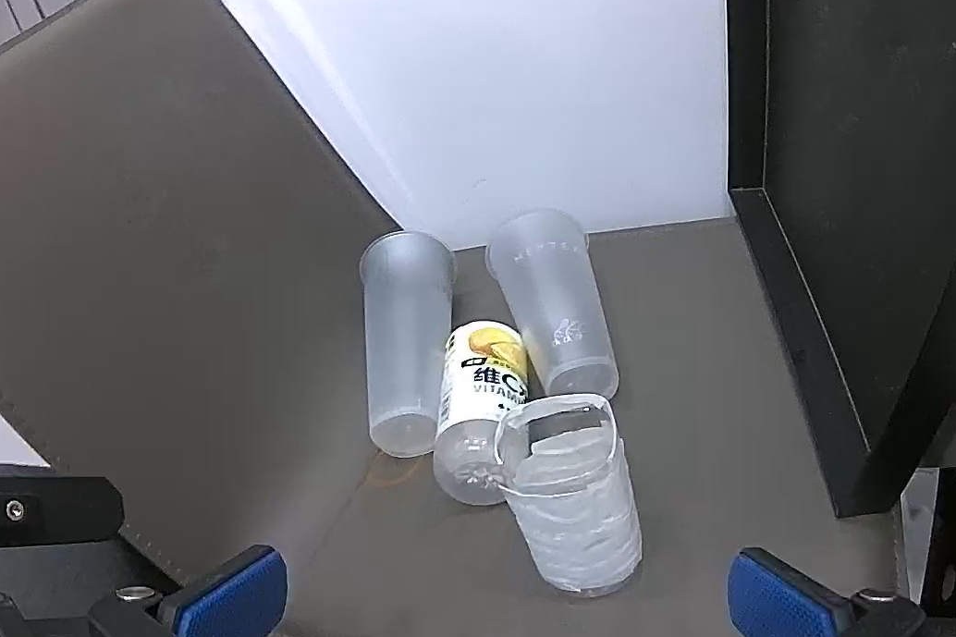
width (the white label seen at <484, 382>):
2.2 inches
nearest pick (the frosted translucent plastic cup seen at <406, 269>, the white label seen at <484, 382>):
The white label
